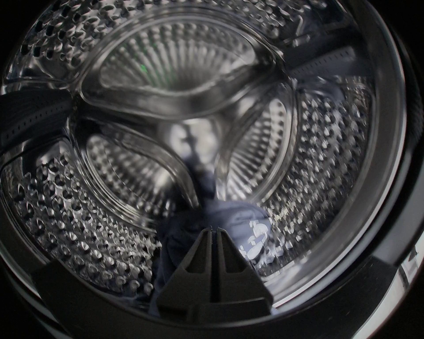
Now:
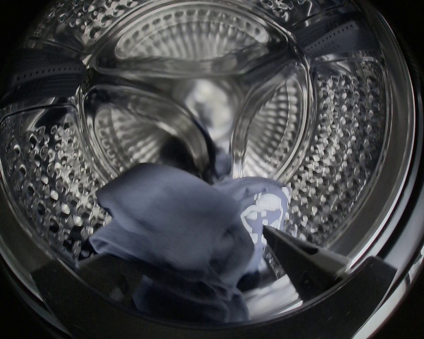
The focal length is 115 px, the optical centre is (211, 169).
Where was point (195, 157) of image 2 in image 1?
[181, 184]
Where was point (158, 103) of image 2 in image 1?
[144, 138]
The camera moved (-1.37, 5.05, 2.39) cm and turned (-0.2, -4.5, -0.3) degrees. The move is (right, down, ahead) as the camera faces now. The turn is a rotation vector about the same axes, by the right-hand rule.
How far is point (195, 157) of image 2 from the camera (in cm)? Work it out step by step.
Same point in image 1: (181, 184)
Lens distortion: small
Without the rotation = (181, 184) rotated by (0.2, 4.5, 0.3) degrees = (190, 183)
Parallax in y = 183 - 157 = 26 px
Pixels from centre = 183 - 169 = 14 px
Depth = (focal length * move down - pixels from centre * move ahead) / parallax = (115 * 5.05 - 14 * 2.39) / 26 = (580.75 - 33.46) / 26 = 547.29 / 26 = 21.0 cm
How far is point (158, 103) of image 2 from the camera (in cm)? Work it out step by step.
Same point in image 1: (144, 138)
Lens distortion: too large to triangulate
Depth by eye ~ 15.4 cm
